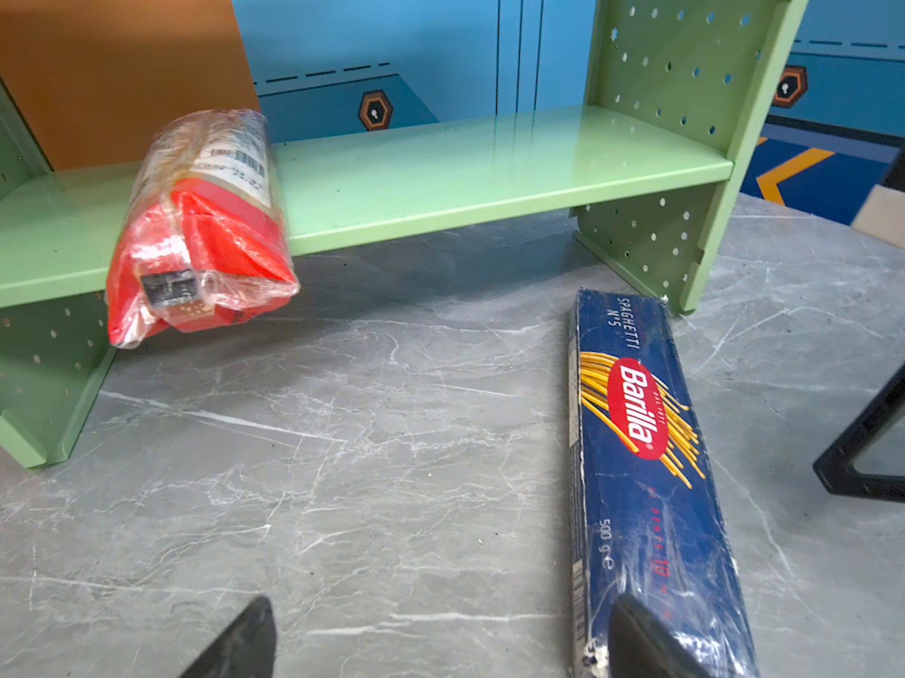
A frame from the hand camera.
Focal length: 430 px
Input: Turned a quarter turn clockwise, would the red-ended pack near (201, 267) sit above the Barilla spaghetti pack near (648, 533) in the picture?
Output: yes
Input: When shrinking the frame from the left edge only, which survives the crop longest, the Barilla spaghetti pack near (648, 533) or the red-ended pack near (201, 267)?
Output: the Barilla spaghetti pack
